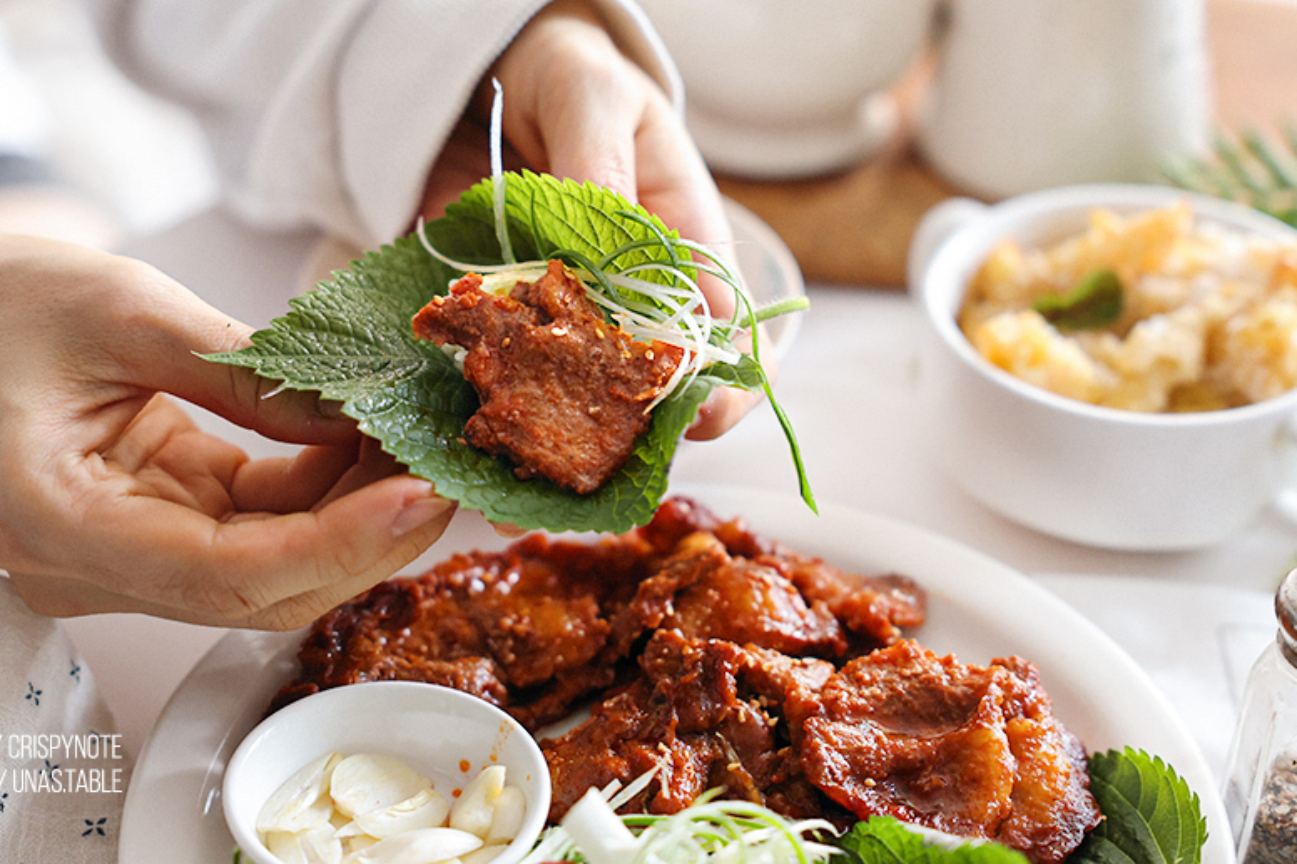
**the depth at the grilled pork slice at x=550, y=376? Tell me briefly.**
43.2 cm.

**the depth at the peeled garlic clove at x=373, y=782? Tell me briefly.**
44.3 cm.

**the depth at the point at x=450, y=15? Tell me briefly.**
58.6 cm.

